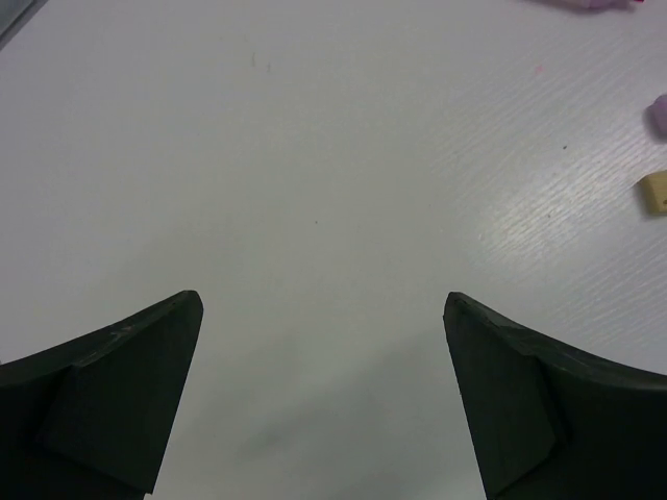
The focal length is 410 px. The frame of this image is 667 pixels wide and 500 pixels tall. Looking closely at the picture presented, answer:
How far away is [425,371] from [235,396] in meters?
0.138

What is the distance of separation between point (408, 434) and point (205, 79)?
30.6 cm

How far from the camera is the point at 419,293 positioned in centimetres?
26.0

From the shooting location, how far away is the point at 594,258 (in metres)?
0.231

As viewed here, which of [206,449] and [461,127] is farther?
[206,449]

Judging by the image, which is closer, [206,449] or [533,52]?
[533,52]

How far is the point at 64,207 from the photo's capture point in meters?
0.365

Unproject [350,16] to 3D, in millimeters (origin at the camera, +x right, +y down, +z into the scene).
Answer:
(10, -174, 295)

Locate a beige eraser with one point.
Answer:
(655, 193)

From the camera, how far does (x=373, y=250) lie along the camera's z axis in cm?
27.2

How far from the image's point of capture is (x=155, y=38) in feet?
1.151

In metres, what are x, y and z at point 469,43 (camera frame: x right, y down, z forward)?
(0.088, -0.139, 0.266)

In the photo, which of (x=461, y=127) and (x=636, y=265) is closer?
(x=636, y=265)

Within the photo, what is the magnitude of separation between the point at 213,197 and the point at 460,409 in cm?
23.1

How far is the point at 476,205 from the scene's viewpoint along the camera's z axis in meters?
0.254

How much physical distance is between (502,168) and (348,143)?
0.339 ft

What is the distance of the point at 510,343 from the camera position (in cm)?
9.4

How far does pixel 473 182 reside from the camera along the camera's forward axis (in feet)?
0.840
